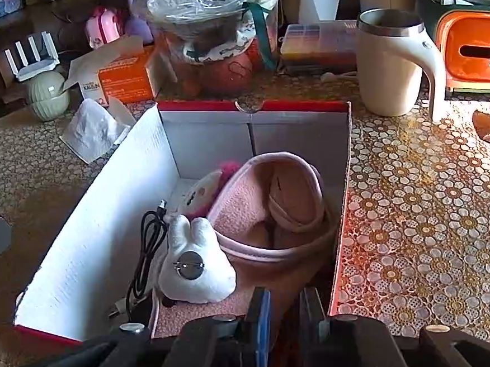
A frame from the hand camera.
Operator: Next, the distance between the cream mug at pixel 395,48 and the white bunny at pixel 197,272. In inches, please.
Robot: About 14.3 in apart.
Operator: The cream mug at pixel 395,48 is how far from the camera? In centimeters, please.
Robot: I'd say 46.5 cm.
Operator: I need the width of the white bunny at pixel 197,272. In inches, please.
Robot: Just about 1.7 in.
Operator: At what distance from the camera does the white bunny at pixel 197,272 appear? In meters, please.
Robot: It's about 0.248 m away.
